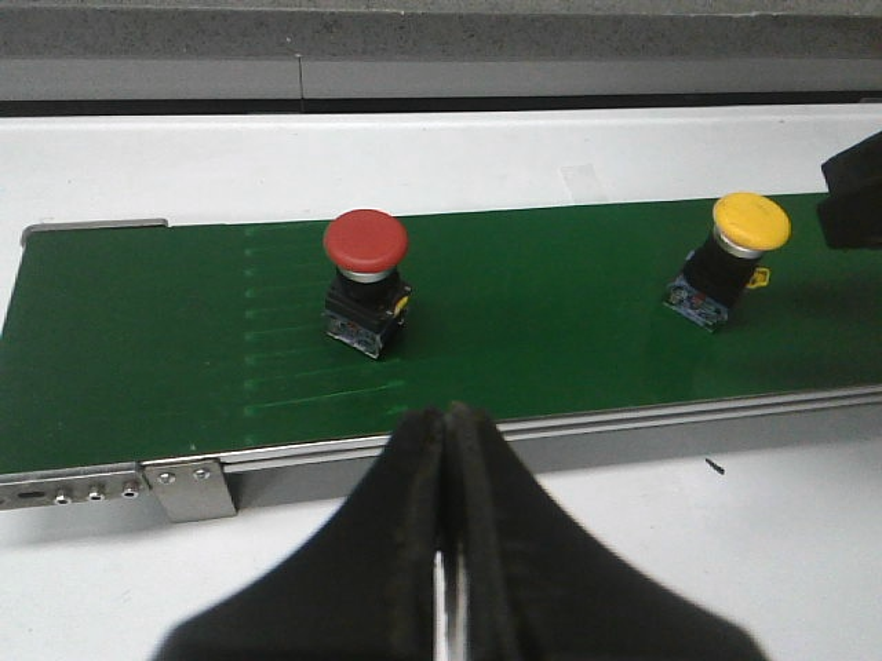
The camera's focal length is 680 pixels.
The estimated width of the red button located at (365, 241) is 3.9 centimeters.
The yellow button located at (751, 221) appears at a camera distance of 34.6 centimeters.
